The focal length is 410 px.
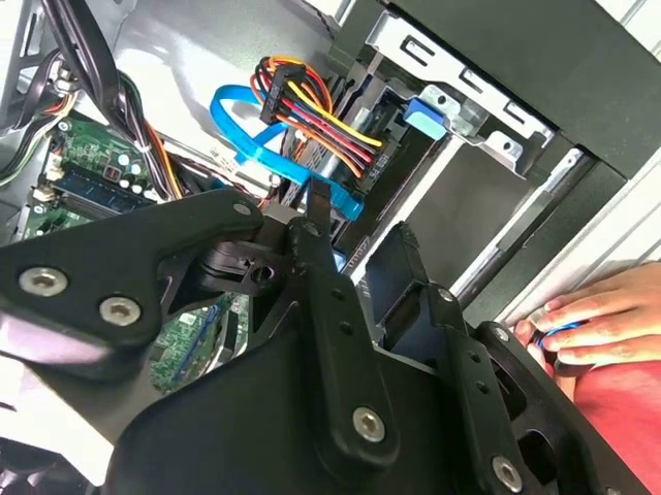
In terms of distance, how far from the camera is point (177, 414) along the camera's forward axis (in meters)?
0.061

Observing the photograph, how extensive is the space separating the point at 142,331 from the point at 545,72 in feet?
0.490

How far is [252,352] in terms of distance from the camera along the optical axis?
0.077 metres

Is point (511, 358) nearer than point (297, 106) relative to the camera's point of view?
Yes

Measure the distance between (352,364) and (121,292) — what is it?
43mm

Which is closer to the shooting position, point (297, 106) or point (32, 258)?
point (32, 258)

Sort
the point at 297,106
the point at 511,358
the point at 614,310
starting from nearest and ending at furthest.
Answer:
the point at 511,358, the point at 297,106, the point at 614,310

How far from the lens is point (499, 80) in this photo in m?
0.141

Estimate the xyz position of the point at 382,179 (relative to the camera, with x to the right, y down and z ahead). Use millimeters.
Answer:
(23, -28, 179)

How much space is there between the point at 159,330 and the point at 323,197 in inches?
3.27

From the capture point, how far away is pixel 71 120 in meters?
0.281

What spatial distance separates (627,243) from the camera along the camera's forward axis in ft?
1.336

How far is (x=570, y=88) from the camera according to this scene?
0.145 m

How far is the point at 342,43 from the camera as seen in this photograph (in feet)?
0.442

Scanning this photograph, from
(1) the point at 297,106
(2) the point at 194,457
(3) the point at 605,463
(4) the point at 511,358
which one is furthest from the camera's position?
(1) the point at 297,106

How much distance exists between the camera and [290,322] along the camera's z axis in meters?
0.094

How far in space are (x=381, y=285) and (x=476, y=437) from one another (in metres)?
0.077

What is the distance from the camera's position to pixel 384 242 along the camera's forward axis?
15.8cm

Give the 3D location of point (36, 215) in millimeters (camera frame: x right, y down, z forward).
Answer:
(-226, -23, 313)

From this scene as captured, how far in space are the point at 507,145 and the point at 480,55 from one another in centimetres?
4.7

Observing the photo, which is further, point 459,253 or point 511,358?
point 459,253

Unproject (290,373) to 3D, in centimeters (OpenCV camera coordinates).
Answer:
(-0.7, 2.4, 7.6)

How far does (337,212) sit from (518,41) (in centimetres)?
9.3
